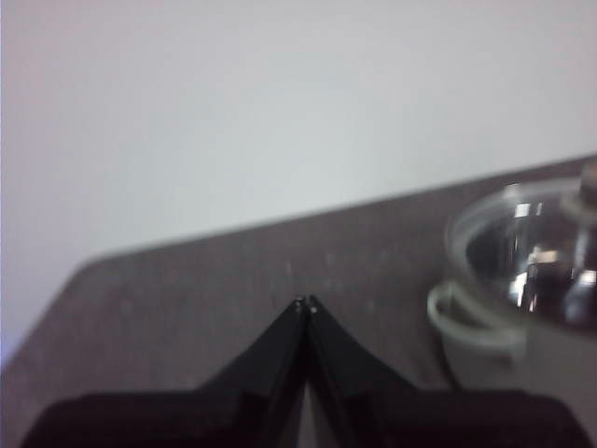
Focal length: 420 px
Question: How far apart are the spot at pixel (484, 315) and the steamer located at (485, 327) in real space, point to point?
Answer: They're about 8 millimeters apart.

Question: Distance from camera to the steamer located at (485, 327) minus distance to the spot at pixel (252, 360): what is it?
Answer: About 202 millimeters further away.

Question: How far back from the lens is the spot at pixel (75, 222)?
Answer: About 759 millimeters from the camera.

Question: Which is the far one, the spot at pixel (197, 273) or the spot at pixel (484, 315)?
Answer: the spot at pixel (197, 273)

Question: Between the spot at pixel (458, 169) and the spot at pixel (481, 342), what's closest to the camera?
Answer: The spot at pixel (481, 342).

